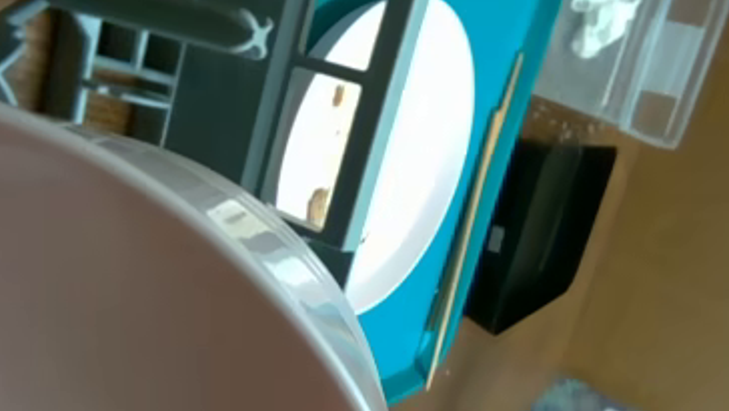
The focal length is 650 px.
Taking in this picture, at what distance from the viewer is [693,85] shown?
0.74m

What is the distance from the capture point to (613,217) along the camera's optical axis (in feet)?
3.65

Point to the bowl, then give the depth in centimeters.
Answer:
[3, 359], 12.5 centimeters

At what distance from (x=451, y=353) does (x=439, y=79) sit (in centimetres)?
32.1

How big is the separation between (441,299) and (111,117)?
354 mm

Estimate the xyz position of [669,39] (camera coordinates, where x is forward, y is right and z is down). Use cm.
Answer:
(73.3, 34.7, -18.8)

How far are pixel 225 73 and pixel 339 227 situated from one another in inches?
2.83

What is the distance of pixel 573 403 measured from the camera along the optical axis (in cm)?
118.4

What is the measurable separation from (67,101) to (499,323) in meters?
0.48

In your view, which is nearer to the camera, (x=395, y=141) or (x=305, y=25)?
(x=305, y=25)

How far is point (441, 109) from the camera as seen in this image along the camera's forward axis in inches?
16.57

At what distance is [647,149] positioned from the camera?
3.543ft

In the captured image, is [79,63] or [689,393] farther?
[689,393]

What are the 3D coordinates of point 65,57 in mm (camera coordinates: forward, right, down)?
(222, -97, -47)

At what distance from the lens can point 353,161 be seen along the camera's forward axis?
22.5 cm

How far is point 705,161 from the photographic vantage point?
1.03 meters

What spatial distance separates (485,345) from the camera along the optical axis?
71.8cm

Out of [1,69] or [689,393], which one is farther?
[689,393]
